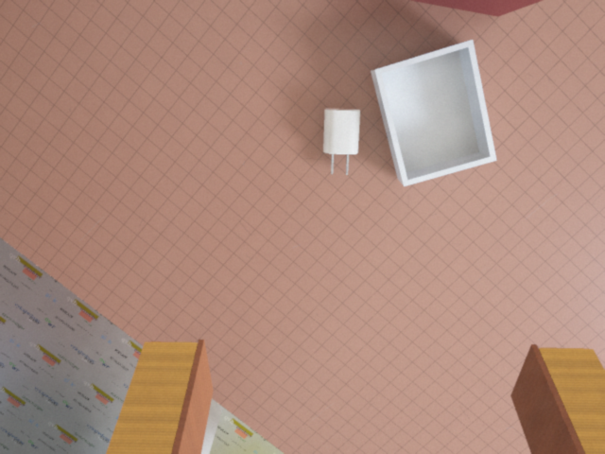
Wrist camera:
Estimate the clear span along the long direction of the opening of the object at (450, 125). 8.6 centimetres
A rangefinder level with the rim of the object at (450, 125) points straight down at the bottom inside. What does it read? 2.9 centimetres
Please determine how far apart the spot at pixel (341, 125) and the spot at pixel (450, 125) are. 9.3 centimetres
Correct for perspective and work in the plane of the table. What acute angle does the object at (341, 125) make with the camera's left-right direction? 88 deg
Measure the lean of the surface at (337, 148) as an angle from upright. 88 deg
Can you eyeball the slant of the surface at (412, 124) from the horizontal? 0 deg
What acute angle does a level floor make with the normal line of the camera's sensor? 74 deg
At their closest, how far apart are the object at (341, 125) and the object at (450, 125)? 1.7 centimetres
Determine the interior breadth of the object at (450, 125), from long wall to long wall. 6.7 centimetres
